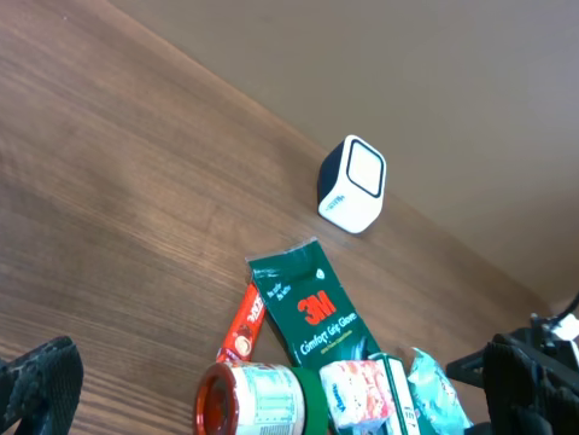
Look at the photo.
I need to center on the teal packet at <322, 328>. Shift left or right?
right
